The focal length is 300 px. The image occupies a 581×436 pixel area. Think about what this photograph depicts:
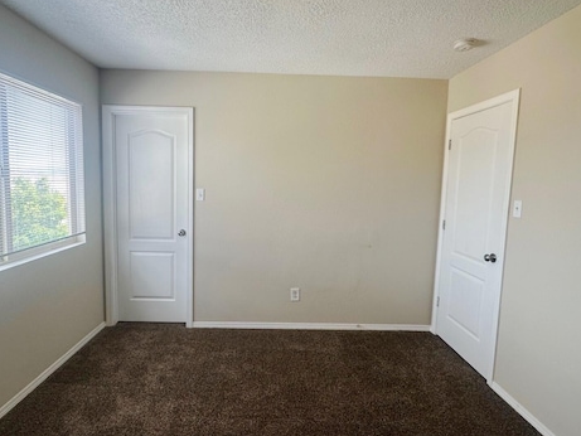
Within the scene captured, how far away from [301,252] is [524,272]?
168 cm

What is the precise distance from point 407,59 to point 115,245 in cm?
304

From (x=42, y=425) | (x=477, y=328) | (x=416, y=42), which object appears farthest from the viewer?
(x=477, y=328)

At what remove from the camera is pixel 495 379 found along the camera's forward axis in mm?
2265

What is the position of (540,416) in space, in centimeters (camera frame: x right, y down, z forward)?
(148, 118, 192)

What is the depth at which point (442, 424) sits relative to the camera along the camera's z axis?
75.0 inches

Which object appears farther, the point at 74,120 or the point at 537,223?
the point at 74,120

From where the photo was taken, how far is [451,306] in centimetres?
280

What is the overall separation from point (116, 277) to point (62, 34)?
206 cm

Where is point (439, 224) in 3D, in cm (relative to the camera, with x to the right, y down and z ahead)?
(141, 6, 299)

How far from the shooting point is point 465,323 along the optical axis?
262 centimetres

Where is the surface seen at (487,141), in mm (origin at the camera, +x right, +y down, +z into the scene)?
(1487, -588, 2373)

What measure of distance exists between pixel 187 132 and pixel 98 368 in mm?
2044

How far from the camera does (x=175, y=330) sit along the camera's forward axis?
2862 mm

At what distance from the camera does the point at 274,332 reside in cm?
293

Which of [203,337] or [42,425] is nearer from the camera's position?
[42,425]

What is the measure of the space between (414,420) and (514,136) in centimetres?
193

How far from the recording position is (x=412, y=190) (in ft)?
9.72

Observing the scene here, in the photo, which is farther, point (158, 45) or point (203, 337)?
point (203, 337)

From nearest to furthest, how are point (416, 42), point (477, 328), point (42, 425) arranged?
point (42, 425) → point (416, 42) → point (477, 328)

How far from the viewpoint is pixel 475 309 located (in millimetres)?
2497

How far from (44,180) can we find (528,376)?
3475 millimetres

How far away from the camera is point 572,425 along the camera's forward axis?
1.72 metres
